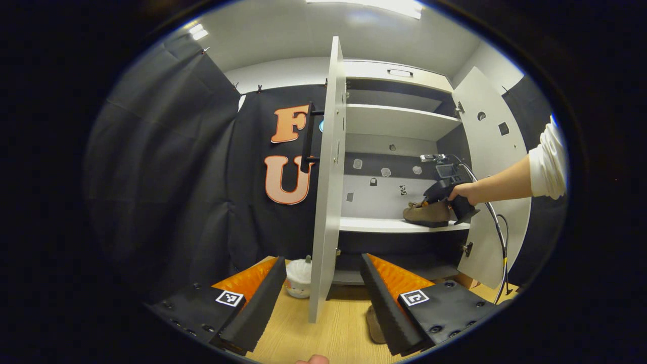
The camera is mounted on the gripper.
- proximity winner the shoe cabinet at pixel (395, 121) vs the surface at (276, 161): The shoe cabinet at pixel (395, 121)
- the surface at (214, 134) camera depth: 82.8 cm
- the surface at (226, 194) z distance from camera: 94.7 cm
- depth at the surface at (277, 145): 106.4 cm
